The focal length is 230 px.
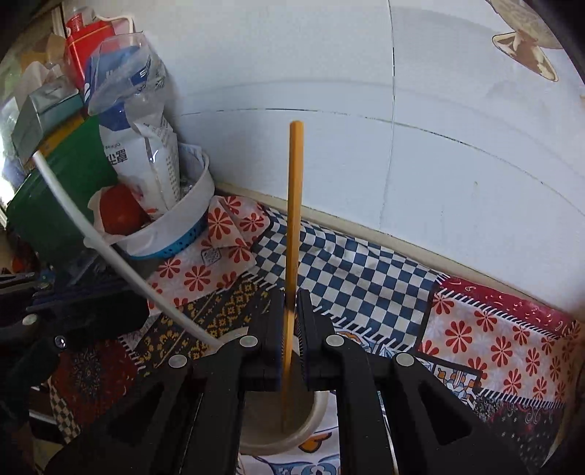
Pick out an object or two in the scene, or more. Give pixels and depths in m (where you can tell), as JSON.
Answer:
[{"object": "slender white plastic chopstick", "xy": [116, 260]}, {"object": "long orange wooden chopstick", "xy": [293, 234]}, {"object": "patterned cloth", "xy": [366, 267], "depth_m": 0.260}, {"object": "round white ceramic cup", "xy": [293, 428]}]

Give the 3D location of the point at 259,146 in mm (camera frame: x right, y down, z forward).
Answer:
(-32, -113, 249)

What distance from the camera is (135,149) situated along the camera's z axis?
18.3cm

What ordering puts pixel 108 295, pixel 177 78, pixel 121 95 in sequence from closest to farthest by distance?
pixel 108 295, pixel 121 95, pixel 177 78

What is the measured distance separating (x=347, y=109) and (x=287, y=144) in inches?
3.26

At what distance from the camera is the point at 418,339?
7.61 inches

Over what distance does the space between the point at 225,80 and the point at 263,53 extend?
6.4 cm

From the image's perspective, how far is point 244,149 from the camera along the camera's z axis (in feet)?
0.882

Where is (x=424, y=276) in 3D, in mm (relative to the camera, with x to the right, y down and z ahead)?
(159, 41, 222)

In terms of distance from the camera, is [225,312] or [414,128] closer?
[414,128]

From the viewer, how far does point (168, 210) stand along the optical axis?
238 millimetres

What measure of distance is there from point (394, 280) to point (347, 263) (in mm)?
62

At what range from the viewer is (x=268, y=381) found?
66 millimetres

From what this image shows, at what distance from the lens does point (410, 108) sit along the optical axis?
0.126m

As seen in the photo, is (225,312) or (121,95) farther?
(225,312)

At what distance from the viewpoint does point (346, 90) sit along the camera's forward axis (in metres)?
0.145

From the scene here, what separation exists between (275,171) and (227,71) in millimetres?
137

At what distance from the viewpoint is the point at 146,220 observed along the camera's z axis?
27.2cm
